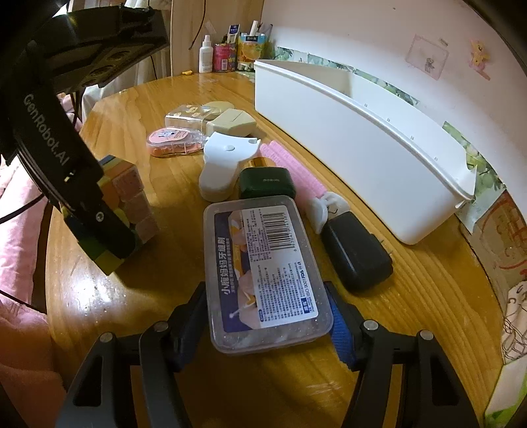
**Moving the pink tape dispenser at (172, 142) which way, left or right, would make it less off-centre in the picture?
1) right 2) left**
1)

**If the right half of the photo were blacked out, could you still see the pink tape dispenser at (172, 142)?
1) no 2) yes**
2)

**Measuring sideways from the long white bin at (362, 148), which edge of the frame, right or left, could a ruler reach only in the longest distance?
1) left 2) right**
1)

